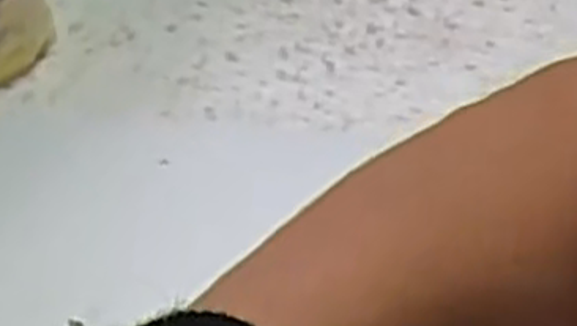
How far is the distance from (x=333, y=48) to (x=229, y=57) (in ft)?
0.178

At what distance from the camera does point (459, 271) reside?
9.28 inches

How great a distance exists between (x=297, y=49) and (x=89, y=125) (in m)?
0.118

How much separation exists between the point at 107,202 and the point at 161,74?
11.2 cm

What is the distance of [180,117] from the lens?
0.541 meters

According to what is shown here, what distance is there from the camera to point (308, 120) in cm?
53.3

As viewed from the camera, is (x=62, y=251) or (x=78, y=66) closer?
(x=62, y=251)

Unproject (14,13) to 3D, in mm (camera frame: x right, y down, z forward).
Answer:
(-136, -75, 584)

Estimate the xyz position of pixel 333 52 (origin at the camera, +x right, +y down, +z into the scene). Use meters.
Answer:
(0.024, -0.058, 0.590)

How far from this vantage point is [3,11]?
0.579m

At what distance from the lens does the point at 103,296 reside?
45.4cm

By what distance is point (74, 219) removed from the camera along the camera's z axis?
1.595 feet

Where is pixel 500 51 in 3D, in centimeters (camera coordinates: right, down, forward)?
(10.8, -5.7, 56.7)

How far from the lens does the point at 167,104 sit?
1.815 feet

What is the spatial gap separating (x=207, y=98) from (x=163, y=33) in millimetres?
84

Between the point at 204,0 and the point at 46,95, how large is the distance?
0.390 feet

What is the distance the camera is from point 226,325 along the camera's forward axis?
20.3 centimetres

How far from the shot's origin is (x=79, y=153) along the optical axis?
51.9 centimetres

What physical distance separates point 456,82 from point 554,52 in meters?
0.062
